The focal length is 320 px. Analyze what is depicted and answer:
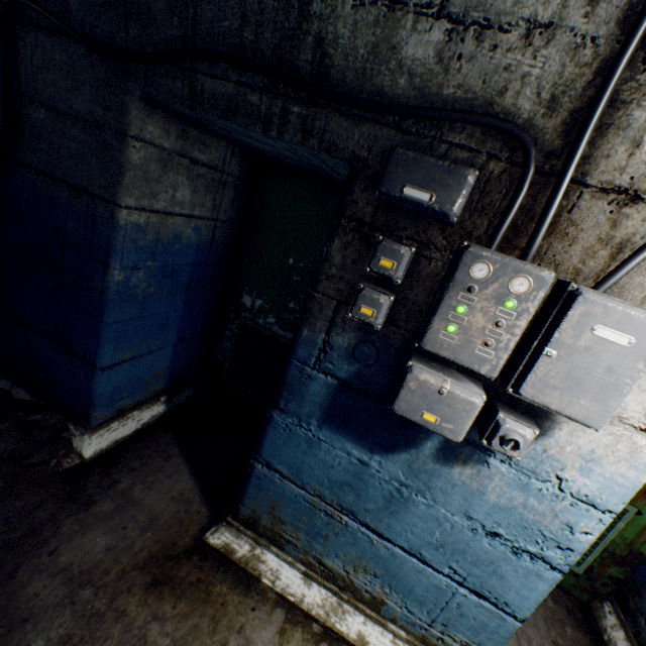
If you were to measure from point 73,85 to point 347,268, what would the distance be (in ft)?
5.47

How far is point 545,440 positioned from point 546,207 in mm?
846

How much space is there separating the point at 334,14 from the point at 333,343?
46.6 inches

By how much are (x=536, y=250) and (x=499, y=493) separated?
966 mm

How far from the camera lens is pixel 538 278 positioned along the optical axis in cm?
98

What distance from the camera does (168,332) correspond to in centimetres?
239

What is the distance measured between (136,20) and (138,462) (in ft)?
7.89

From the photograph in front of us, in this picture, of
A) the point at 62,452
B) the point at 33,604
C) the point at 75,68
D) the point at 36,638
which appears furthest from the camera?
the point at 62,452

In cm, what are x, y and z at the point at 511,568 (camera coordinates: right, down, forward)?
(80, 104, 137)

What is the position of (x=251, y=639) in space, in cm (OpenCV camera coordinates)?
(-34, 150, 153)

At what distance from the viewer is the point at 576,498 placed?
123cm

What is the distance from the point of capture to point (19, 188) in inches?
73.8

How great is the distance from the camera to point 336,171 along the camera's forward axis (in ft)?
5.48

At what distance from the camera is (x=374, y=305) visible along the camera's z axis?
3.93ft

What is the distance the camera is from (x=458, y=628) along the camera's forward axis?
1.51m

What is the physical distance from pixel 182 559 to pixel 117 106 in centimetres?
232

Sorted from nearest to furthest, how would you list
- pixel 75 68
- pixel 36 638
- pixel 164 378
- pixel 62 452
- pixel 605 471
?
pixel 605 471 < pixel 36 638 < pixel 75 68 < pixel 62 452 < pixel 164 378

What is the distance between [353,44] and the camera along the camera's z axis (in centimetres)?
111

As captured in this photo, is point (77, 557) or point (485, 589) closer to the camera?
point (485, 589)

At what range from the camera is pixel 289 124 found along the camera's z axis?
129 cm

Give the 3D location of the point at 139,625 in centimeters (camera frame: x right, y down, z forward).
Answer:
(-82, 135, 144)

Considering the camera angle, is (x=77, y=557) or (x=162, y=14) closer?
(x=162, y=14)
